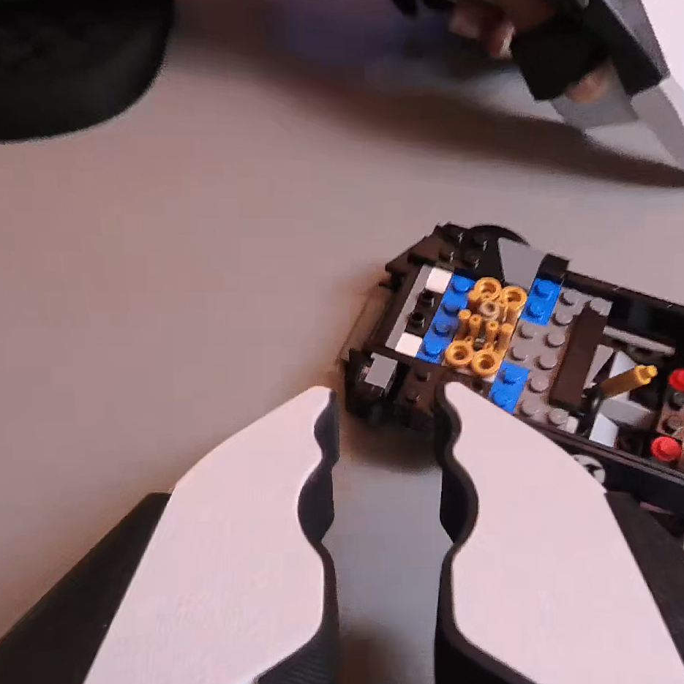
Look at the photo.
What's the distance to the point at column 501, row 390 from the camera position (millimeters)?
161 millimeters.
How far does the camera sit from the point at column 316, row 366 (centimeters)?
20.2 centimeters.
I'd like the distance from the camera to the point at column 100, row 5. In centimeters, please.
28.7 centimeters.
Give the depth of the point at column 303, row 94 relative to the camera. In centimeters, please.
27.6 centimeters.
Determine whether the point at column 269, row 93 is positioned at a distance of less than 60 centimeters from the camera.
Yes.
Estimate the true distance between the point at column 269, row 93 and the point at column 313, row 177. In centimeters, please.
5.3 centimeters.
